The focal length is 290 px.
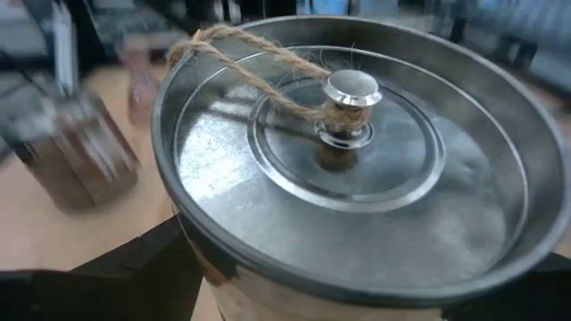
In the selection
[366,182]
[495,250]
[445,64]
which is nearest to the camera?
[495,250]

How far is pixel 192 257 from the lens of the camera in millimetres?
80

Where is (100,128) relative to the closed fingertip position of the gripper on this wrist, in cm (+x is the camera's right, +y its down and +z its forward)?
(-15.4, -4.6, 11.6)

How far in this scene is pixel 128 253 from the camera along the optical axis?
6.5 centimetres

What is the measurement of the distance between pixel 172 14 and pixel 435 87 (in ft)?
1.693

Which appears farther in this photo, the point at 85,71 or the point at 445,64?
the point at 85,71

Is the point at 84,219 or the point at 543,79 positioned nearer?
the point at 84,219

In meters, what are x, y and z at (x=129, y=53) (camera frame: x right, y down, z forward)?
(-0.191, -0.136, 0.357)

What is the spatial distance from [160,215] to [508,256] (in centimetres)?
26.3

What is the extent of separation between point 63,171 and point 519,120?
29.7 cm

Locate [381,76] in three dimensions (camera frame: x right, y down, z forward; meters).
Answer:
(0.044, -0.040, 0.131)

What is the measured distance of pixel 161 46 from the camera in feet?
1.950

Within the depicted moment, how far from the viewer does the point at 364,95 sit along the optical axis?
0.283ft

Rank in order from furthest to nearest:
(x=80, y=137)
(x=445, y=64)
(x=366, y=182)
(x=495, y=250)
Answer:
1. (x=80, y=137)
2. (x=445, y=64)
3. (x=366, y=182)
4. (x=495, y=250)

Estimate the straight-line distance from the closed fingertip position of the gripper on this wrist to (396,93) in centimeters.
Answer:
6.3

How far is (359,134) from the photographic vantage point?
0.099m

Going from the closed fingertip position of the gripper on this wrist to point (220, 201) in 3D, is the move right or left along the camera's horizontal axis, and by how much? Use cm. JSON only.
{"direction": "left", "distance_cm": 2.8}

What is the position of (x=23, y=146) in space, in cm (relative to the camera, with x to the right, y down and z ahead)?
(-19.9, -1.3, 22.0)

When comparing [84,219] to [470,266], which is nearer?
[470,266]

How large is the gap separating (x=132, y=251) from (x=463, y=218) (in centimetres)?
8.9

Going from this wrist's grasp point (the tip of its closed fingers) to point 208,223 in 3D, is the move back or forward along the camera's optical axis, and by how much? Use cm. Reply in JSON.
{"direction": "back", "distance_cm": 5.0}

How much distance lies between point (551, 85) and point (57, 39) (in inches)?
30.81

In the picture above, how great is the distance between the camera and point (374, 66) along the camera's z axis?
5.24 inches

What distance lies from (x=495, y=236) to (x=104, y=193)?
0.288m

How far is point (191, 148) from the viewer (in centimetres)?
9.2

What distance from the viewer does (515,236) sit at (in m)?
0.075

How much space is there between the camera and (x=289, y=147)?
0.328 ft
